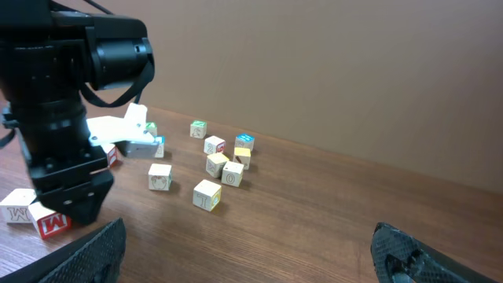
Q1. Seen from the wrist camera, is moving the cream oval-marked cube near column 233, row 168 toward the red-lettered cube near column 51, row 222 a move to the right or to the left?
A1. left

Q2. In camera depth, does carrying the cream oval-marked cube near column 233, row 168 to the red-lettered cube near column 51, row 222 take it farther from the lens or closer to the lens?
A2. closer

Q3. Does the small wooden cube near column 205, row 200 exceed the width that fits between gripper fingers opened to 2 in? (yes/no)
A3. No

Q4. For a robot that picked up the red-lettered cube near column 51, row 222, which way would it carry it to reach the small wooden cube near column 205, row 200, left or right in the frame?
A4. right

Q5. With the cream oval-marked cube near column 233, row 168 as the reference, is the red-lettered cube near column 51, row 222 down or up on screen?
A5. down

Q6. Is the cream oval-marked cube near column 233, row 168 too wide for the fingers, given they open to 0.7 in? (yes/no)
A6. Yes

